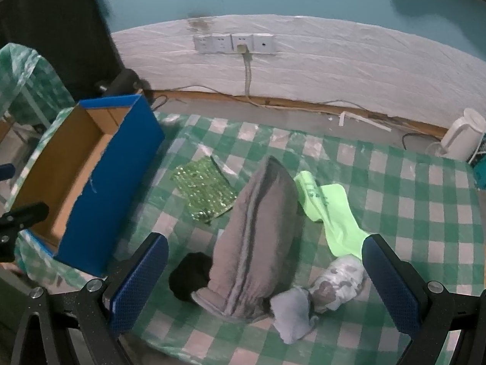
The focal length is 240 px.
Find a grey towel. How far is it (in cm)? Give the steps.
Position in the image: (254, 244)
Opposite edges: (225, 227), (286, 256)
Size in pixels = √((286 − 225)² + (256 − 227)²) = 68 px
Physical size ≈ 7.8 cm
Distance = focal length × physical size ÷ size in pixels = 240 × 7.8 ÷ 68 = 27.5 cm
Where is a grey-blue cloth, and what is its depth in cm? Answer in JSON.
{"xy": [290, 306], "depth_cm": 23.5}
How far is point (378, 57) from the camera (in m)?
0.703
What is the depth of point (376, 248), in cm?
9.0
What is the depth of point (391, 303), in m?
0.071
